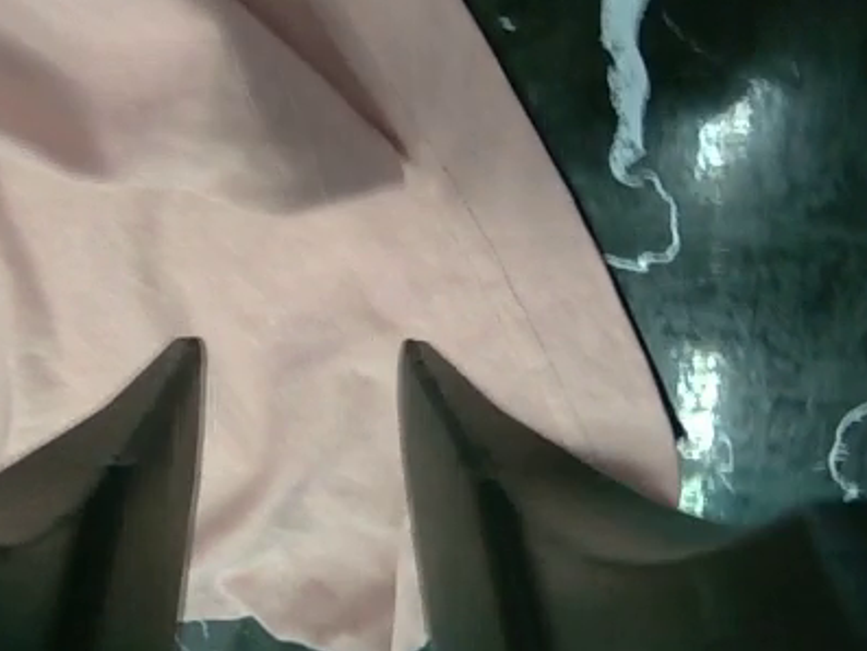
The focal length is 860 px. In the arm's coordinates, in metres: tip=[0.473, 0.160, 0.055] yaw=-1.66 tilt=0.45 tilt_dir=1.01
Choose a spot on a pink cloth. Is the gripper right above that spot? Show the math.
Pink cloth: at (42, 49)
Where the gripper would land: (385, 215)
Offset right in the picture ≈ -0.069 m
Offset up in the picture ≈ 0.032 m
Picture right, in the arm's axes = (cos(yaw), sin(yaw)) = (cos(-1.66), sin(-1.66)) = (-0.089, -0.996)
Picture up, in the arm's axes = (-sin(yaw), cos(yaw)) = (0.996, -0.089)
Move = offset right × picture right + offset up × picture up = -0.069 × (-0.089, -0.996) + 0.032 × (0.996, -0.089) = (0.038, 0.066) m
New position = tip + move = (0.473, 0.160) + (0.038, 0.066) = (0.511, 0.226) m
Distance to move = √(0.038² + 0.066²) = 0.076 m
Lined up (within 0.02 m)? 0.076 ≥ 0.02, so no
